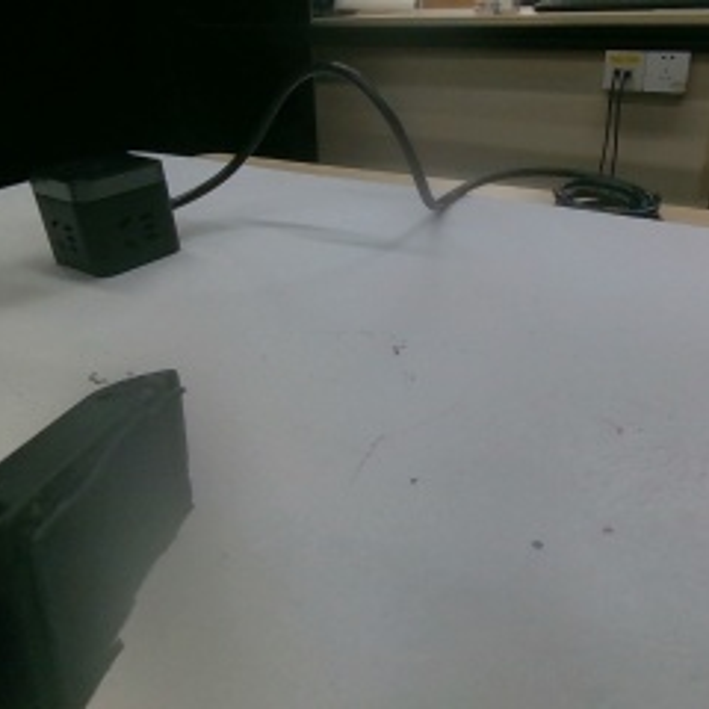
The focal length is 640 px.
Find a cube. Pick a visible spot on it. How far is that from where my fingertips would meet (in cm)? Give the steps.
Where the fingertips would meet: at (468, 403), depth ≈ 11.2 cm
Cube: at (107, 214), depth ≈ 35.6 cm
Ahead = object depth − fingertip depth = 35.6 − 11.2 = 24.4 cm
Right of the fingertips ≈ -18.1 cm
Down from the fingertips ≈ -8.7 cm
Distance = √(ahead² + right² + down²) = √(24.4² + (-18.1)² + (-8.7)²) = 31.6 cm
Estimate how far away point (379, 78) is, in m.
1.620
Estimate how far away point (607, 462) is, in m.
0.213
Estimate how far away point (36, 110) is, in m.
0.948
